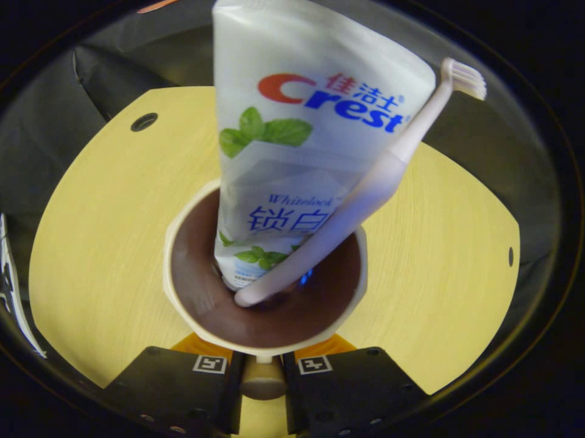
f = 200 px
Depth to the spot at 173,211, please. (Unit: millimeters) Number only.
180
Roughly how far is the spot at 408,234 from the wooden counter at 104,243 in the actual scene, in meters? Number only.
0.370
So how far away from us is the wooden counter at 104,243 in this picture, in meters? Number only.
0.152
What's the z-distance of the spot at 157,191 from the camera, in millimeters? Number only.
184
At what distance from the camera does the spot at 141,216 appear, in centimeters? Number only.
17.2
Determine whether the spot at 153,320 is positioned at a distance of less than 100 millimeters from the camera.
No
